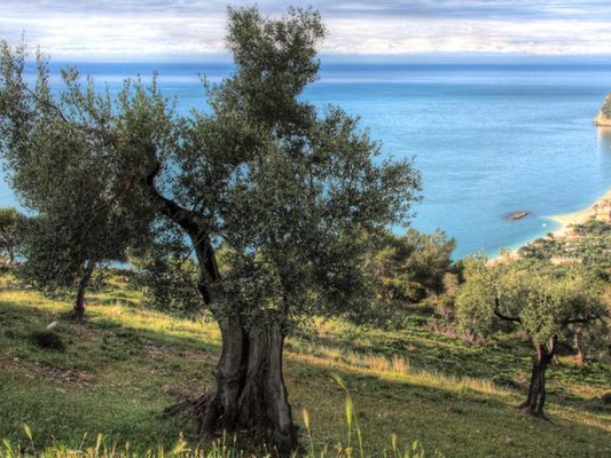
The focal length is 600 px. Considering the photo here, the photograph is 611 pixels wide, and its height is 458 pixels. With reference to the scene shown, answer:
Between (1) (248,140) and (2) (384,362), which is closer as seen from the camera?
(1) (248,140)

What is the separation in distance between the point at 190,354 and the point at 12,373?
7.29 meters

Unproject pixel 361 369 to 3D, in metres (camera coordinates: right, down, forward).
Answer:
(2.22, 5.53, 23.63)

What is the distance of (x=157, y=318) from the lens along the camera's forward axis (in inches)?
1075

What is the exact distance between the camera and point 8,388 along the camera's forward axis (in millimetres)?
13580

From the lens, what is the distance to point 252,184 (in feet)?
38.3

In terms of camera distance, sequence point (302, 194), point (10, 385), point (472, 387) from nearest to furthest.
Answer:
1. point (302, 194)
2. point (10, 385)
3. point (472, 387)

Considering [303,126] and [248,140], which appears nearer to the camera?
[248,140]

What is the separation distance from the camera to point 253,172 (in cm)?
1172

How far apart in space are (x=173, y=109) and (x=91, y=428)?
6.39 m

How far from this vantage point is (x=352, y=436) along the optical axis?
1459cm

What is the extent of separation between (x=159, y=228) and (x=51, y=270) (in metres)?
2.23

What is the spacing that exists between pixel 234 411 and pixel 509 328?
28.9 meters

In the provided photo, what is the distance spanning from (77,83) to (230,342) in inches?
245

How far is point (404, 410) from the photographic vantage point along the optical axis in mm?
18459

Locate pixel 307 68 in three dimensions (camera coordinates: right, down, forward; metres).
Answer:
(0.06, -4.04, 15.13)

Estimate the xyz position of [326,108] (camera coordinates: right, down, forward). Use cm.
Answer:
(56, -325, 1616)

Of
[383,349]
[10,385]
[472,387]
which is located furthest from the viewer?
[383,349]

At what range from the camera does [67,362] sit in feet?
55.6

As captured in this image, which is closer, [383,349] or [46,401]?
[46,401]

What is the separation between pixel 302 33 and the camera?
48.8ft

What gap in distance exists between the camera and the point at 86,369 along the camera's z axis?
1706 centimetres

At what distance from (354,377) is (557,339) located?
26.6 feet
